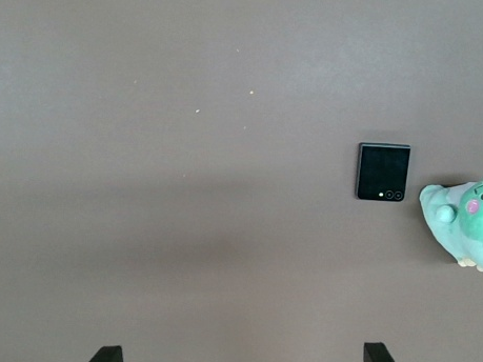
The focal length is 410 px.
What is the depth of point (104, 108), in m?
0.592
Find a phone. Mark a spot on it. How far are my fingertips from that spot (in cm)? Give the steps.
Where the fingertips would meet: at (244, 351), depth ≈ 16.4 cm
Phone: at (384, 162), depth ≈ 59.2 cm
Forward = object depth − fingertip depth = 59.2 − 16.4 = 42.8 cm
Right of the fingertips ≈ 17.6 cm
Down from the fingertips ≈ -12.0 cm
Straight-line distance = √(forward² + right² + down²) = √(42.8² + 17.6² + (-12.0)²) = 47.8 cm
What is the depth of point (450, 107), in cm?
57.8
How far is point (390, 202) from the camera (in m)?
0.610
